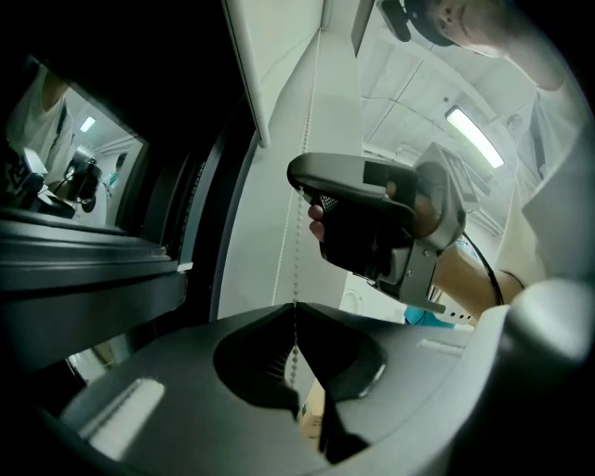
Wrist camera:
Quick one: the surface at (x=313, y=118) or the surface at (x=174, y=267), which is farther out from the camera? The surface at (x=313, y=118)
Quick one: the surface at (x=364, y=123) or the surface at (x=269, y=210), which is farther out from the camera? The surface at (x=364, y=123)
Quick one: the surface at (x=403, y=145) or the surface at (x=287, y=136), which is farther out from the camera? The surface at (x=403, y=145)
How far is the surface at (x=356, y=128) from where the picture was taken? Around 27.2 cm
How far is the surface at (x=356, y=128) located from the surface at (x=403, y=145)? Around 218.1 cm
